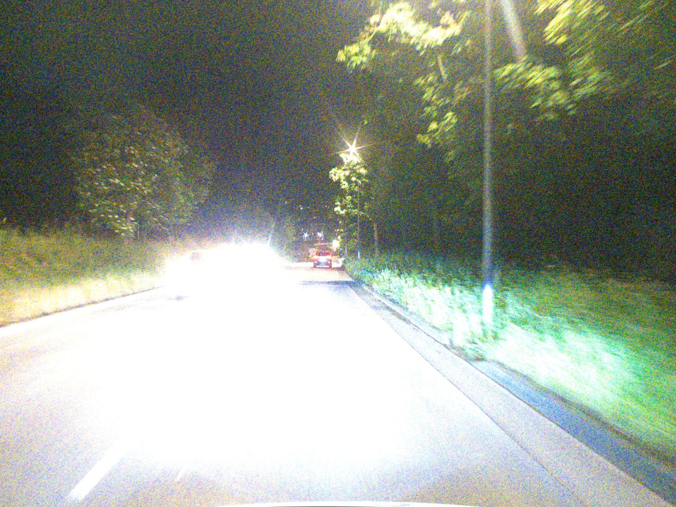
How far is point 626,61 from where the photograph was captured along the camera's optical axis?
8844mm

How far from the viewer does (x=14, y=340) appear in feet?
36.8

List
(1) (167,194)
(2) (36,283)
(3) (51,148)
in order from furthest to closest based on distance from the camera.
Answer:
(3) (51,148) > (1) (167,194) > (2) (36,283)

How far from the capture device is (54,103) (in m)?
56.7

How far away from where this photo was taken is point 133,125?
92.5 ft

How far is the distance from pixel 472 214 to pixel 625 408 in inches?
1523

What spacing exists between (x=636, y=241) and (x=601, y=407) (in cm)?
1868

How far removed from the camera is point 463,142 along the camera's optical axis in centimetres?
1610

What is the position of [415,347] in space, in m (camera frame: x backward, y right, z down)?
(-11.29, 1.28, 1.47)

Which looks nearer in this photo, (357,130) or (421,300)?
(421,300)

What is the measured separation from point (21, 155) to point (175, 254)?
80.5 feet

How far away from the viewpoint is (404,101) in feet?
64.7

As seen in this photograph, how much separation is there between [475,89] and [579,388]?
9828mm

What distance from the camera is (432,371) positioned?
897cm

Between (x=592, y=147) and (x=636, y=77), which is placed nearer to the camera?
(x=636, y=77)

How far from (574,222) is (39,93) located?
154 ft

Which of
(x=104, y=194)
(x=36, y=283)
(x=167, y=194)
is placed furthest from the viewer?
(x=167, y=194)

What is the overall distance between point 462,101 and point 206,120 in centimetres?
2022

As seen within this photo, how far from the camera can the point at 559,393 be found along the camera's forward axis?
6784 mm

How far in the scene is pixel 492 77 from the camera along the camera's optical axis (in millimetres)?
11796

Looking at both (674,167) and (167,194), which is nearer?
(674,167)

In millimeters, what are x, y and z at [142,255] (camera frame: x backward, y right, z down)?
(-28353, -8171, 91)

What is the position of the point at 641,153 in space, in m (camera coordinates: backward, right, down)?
(-20.11, 8.84, -2.77)
